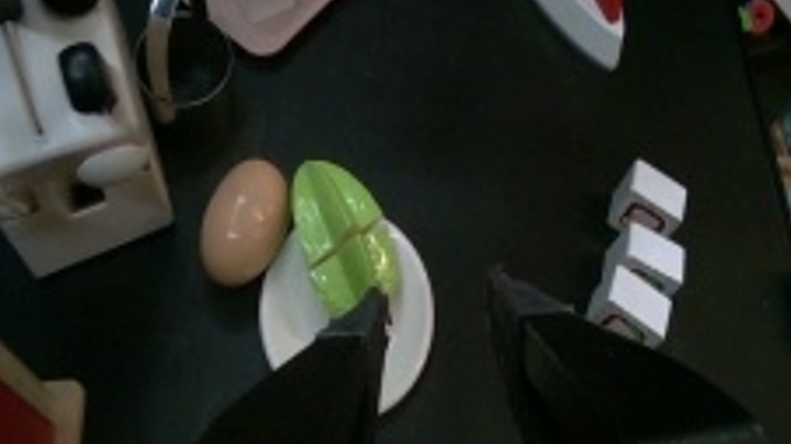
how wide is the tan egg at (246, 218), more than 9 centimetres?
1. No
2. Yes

1. No

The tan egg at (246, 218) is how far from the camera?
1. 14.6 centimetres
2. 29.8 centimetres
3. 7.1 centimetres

2. 29.8 centimetres

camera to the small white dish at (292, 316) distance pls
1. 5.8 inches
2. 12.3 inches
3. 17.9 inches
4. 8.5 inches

2. 12.3 inches

